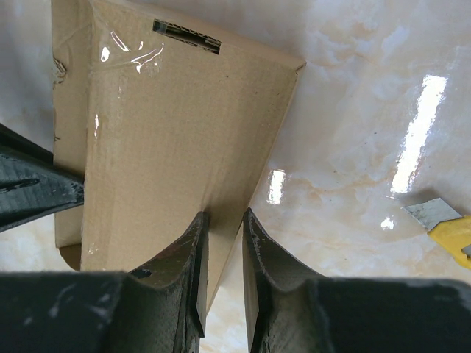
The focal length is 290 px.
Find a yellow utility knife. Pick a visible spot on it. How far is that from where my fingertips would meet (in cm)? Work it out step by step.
Where the fingertips would meet: at (228, 218), depth: about 14.9 cm
Yellow utility knife: at (449, 228), depth: about 15.4 cm
Forward = object depth - fingertip depth = 15.4 - 14.9 = 0.5 cm
Right of the fingertips: about 11.9 cm
Down from the fingertips: about 0.7 cm
Straight-line distance = sqrt(forward^2 + right^2 + down^2) = sqrt(0.5^2 + 11.9^2 + 0.7^2) = 11.9 cm
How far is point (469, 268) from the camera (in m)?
0.160
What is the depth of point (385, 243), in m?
0.178
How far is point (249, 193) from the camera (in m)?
0.138
